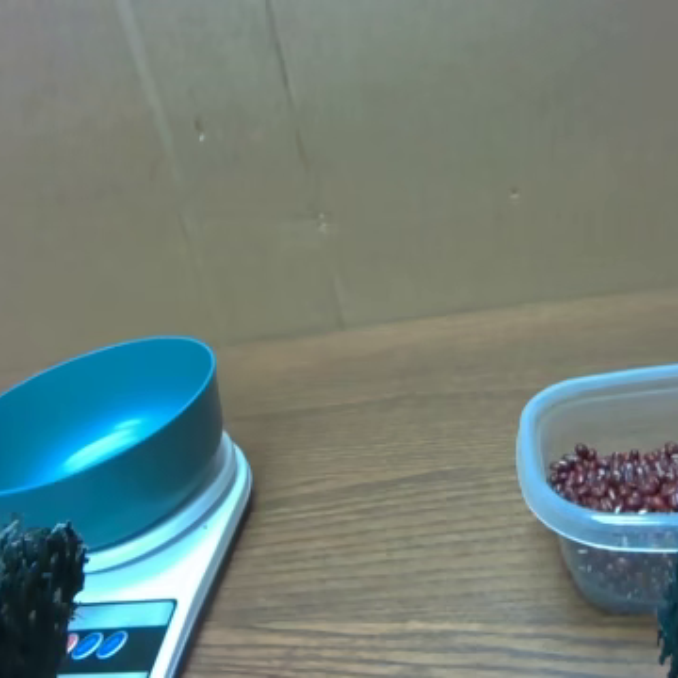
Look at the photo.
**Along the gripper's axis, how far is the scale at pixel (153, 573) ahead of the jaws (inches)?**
7.2 in

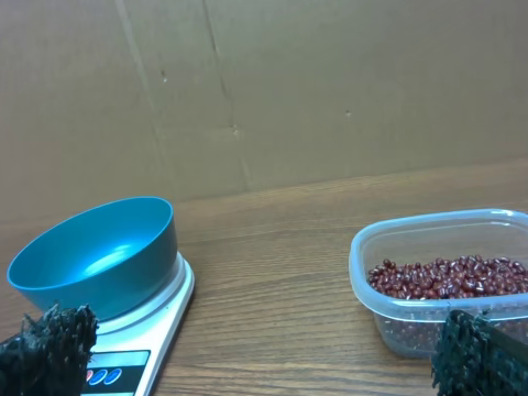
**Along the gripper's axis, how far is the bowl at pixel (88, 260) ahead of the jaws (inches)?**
11.3 in

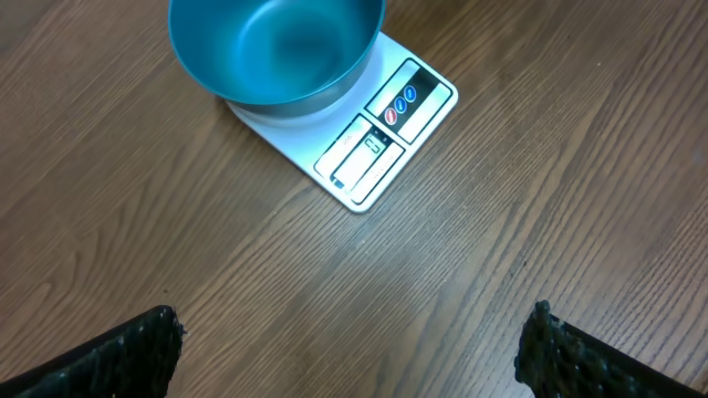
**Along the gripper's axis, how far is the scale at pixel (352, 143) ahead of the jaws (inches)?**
9.7 in

